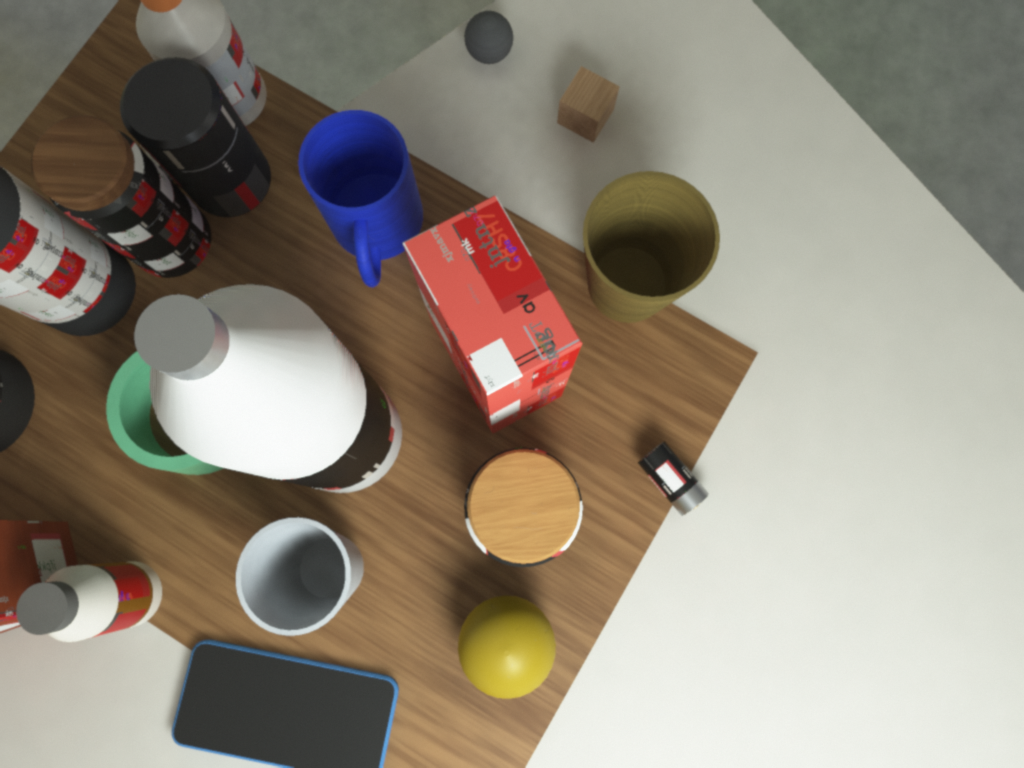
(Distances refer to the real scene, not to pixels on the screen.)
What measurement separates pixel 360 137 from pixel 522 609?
352 mm

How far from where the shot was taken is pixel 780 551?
0.590 metres

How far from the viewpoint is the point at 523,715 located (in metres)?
0.567

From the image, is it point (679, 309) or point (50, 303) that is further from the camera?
point (679, 309)

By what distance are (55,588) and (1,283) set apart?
19.1 centimetres

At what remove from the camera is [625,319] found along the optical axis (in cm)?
60.4

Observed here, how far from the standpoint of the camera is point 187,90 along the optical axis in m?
0.521

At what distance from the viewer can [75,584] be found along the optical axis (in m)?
0.491

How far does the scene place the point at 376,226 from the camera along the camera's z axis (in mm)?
564

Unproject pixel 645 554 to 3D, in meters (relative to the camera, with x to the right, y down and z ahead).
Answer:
(0.099, 0.126, 0.589)

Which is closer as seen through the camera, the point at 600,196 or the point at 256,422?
the point at 256,422

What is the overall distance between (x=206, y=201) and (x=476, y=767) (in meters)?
0.458

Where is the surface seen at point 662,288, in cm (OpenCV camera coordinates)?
(11.7, -7.4, 62.1)

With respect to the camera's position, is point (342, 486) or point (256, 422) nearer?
point (256, 422)

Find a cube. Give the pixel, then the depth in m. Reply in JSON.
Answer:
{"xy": [587, 104], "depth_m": 0.618}

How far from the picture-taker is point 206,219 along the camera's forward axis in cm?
62.4

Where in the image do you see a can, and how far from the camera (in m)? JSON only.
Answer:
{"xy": [195, 135], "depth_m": 0.517}

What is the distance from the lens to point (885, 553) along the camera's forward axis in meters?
0.590

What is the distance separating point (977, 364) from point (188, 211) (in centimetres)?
60.7
